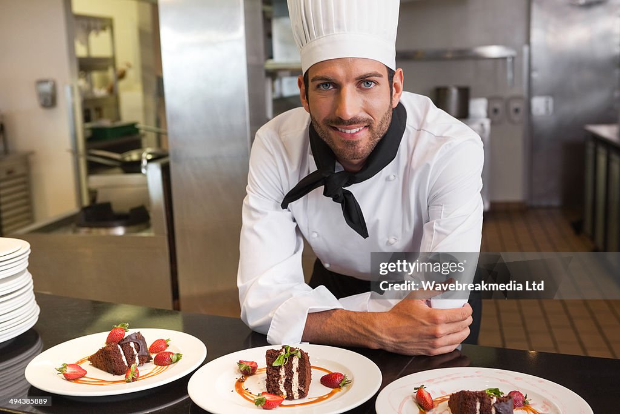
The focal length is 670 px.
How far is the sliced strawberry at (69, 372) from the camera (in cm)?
138.5
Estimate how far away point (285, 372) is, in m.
1.27
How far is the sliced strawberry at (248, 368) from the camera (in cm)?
135.4
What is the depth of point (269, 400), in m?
1.22
